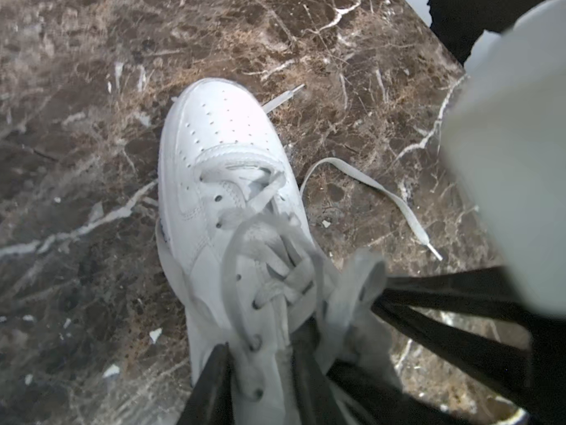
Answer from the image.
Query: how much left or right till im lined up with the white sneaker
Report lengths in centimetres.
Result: Best guess: 1.2 centimeters left.
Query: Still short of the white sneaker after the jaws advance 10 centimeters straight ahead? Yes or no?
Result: No
